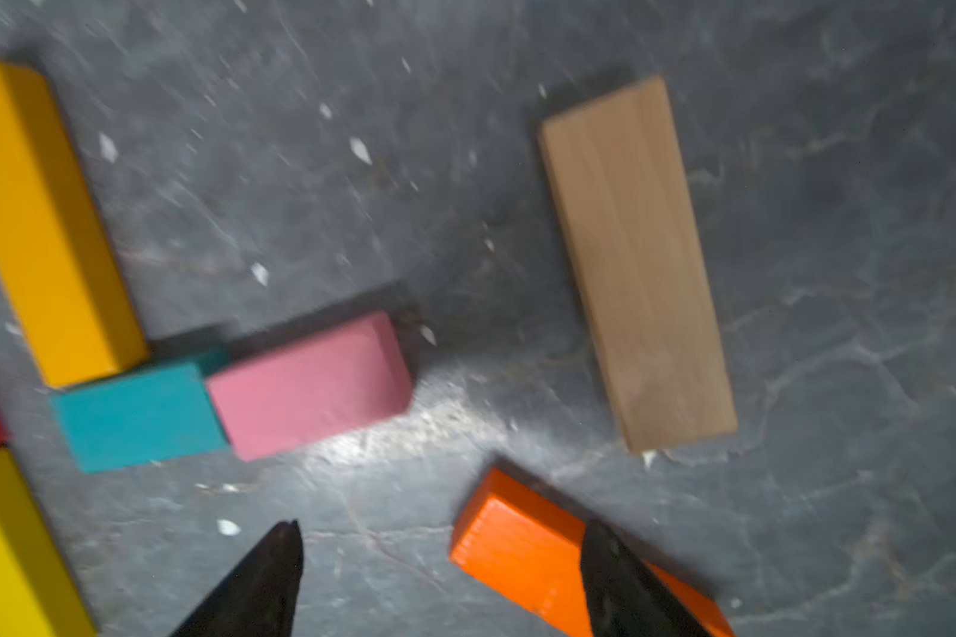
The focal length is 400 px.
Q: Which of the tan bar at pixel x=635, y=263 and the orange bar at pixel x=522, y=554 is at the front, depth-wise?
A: tan bar
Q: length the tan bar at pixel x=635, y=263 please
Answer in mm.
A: 91
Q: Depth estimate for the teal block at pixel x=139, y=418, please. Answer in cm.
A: 13.6
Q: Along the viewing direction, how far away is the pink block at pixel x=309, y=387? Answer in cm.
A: 12.5
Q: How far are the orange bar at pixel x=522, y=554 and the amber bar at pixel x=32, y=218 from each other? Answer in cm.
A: 18.3
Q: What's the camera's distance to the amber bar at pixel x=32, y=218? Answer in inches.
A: 4.9
